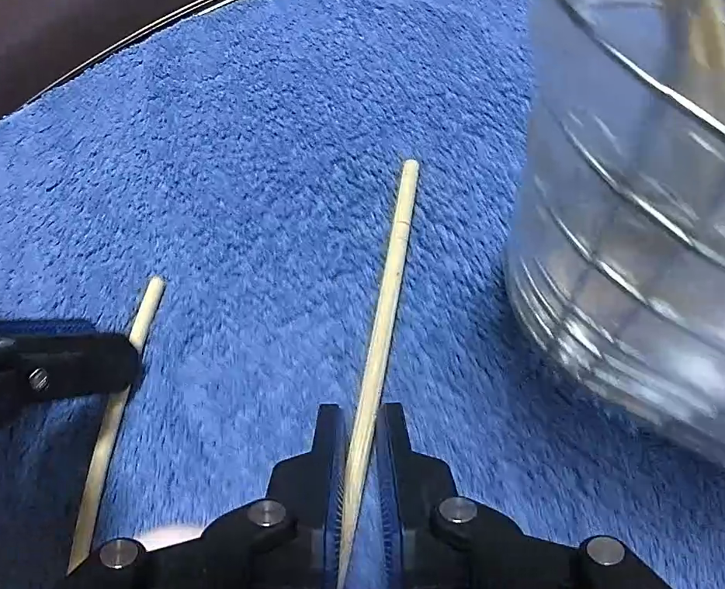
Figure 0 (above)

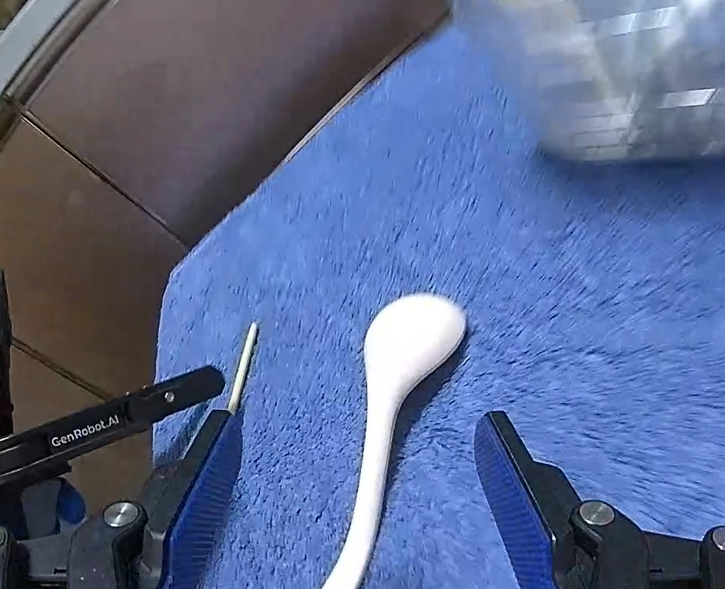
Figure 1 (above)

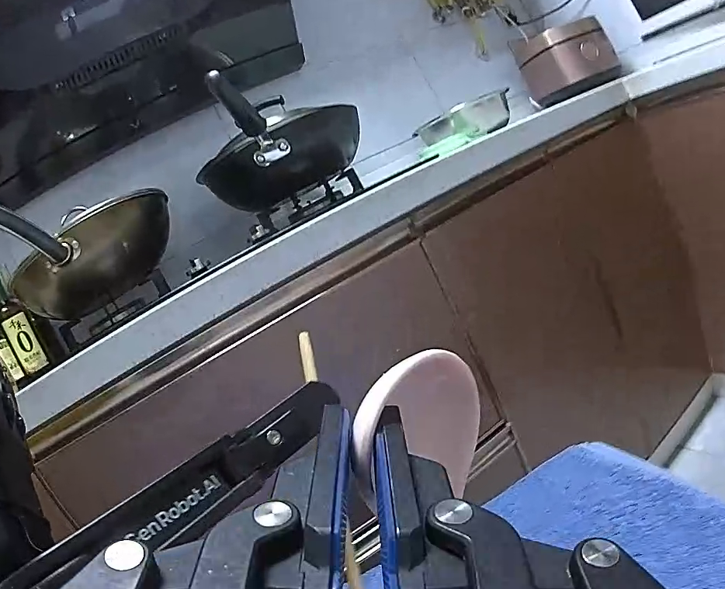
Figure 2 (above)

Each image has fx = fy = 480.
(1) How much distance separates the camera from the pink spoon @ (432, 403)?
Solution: Depth: 12.9 centimetres.
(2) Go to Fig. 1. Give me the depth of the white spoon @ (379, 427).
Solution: Depth: 19.2 centimetres.
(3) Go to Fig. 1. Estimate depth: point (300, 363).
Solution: That's 26.9 centimetres.
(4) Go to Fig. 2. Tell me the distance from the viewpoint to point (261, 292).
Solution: Roughly 53.5 centimetres from the viewpoint.
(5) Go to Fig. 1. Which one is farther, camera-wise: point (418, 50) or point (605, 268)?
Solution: Point (418, 50) is the farther one.
